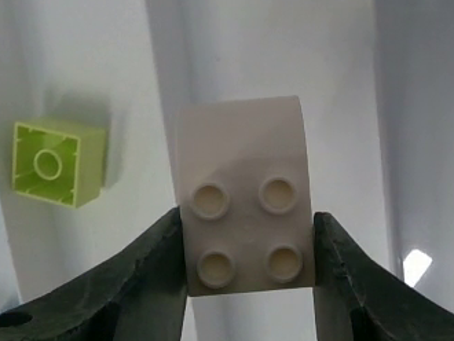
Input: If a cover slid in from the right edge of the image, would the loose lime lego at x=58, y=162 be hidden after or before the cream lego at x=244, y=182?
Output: after
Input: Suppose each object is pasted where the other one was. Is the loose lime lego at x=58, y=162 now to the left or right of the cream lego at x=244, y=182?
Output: right
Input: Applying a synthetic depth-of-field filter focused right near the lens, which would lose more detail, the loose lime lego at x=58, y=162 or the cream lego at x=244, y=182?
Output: the loose lime lego
